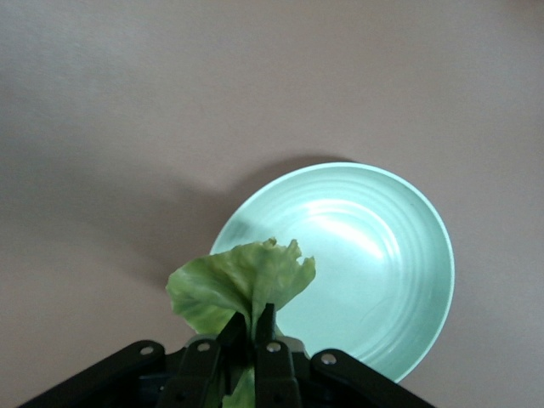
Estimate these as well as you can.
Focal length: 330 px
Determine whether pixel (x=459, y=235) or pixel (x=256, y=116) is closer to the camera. Pixel (x=256, y=116).
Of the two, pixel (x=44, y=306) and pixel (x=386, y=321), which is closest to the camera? Pixel (x=44, y=306).
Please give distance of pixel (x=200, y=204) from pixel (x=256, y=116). Approx. 78 millimetres.
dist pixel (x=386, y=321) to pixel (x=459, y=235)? Approx. 100 millimetres.
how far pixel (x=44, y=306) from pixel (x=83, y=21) Approx. 204 millimetres.
